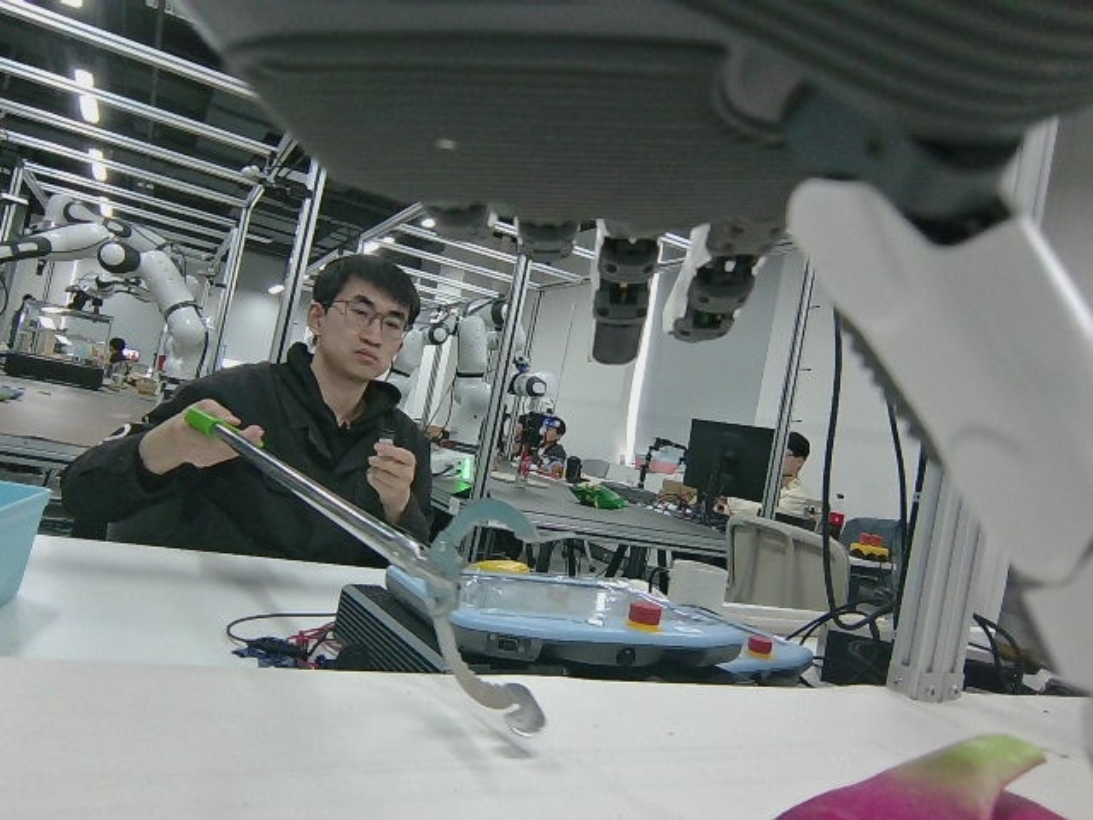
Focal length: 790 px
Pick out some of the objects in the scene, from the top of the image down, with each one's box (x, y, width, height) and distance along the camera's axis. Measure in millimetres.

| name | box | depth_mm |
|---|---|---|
| light blue plastic bin | [0, 482, 51, 123] | 746 |
| blue control panel | [386, 567, 427, 115] | 649 |

